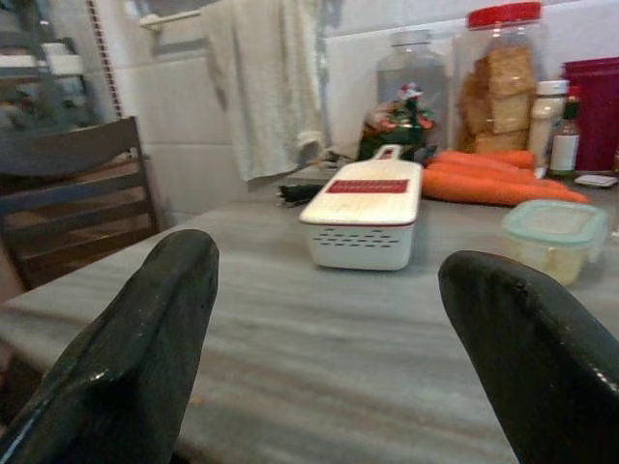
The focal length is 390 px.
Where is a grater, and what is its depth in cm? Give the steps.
Location: (367, 214)
Edges: (310, 202), (418, 210)
Size in the image = √((418 − 310)² + (210 − 202)²) = 108 px
True size ≈ 10.1 cm
Distance = focal length × true size ÷ size in the image = 390 × 10.1 ÷ 108 = 36.5 cm
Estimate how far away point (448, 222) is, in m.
0.448
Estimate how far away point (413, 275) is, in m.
0.346
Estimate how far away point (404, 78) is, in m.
0.706
